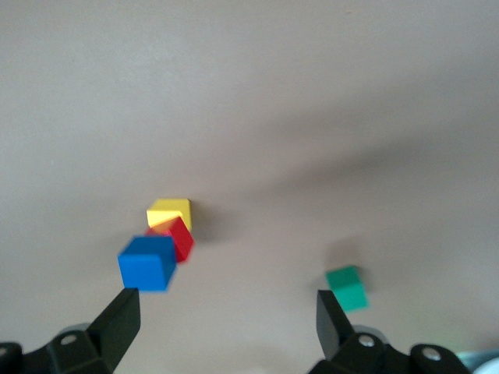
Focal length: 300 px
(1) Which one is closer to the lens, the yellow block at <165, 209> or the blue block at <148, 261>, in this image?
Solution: the blue block
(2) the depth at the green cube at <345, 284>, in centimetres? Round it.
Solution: 47 cm
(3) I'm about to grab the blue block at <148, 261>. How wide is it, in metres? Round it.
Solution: 0.07 m
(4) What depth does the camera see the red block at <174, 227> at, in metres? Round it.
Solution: 0.39 m
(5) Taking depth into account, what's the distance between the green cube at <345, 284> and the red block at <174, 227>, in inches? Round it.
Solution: 11 in
